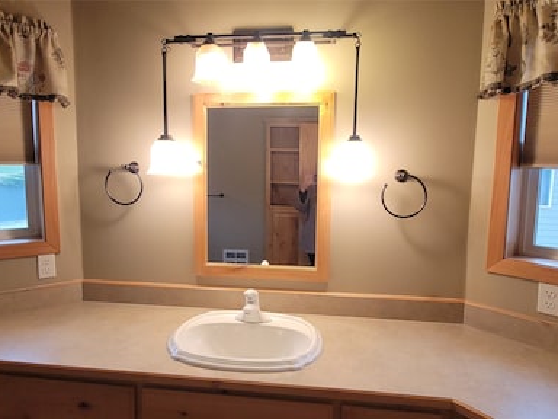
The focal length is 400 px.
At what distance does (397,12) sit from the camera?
150 cm

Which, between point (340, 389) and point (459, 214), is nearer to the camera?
point (340, 389)

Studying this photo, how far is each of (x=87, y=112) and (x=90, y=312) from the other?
0.85 m

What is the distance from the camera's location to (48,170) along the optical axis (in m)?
1.64

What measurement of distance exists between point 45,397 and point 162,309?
54 centimetres

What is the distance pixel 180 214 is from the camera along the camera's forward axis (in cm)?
171

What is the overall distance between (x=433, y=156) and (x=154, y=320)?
49.8 inches

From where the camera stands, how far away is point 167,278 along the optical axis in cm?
175

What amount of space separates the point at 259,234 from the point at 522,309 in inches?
39.6

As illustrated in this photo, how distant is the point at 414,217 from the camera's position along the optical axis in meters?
1.58

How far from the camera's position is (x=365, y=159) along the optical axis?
4.91 ft

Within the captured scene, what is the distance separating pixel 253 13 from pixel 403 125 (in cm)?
74

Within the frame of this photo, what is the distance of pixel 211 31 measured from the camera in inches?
63.4

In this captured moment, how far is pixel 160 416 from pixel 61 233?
932mm

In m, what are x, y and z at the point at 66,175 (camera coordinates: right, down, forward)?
(-0.92, -0.15, 1.70)

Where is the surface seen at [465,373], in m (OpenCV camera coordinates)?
(0.56, 0.49, 1.20)

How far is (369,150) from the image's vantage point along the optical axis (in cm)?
157

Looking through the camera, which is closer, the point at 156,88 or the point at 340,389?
the point at 340,389

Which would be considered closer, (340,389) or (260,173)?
(340,389)

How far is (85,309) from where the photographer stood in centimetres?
168

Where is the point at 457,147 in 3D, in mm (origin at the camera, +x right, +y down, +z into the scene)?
(672, -234, 1519)
